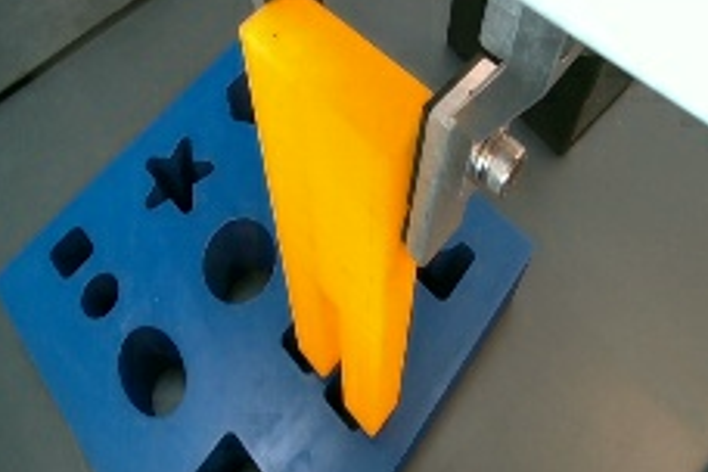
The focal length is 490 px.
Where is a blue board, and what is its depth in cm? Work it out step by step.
Position in the image: (163, 281)
Edge pixels: (47, 228), (401, 464)
Apparent span = sqrt((401 - 47)^2 + (464 - 228)^2) = 425 px
True span: about 23.7 cm
Depth = focal length * true span / apparent span = 490 * 23.7 / 425 = 27.3 cm
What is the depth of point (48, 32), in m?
0.422
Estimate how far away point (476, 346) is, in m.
0.267
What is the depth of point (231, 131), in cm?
32.1
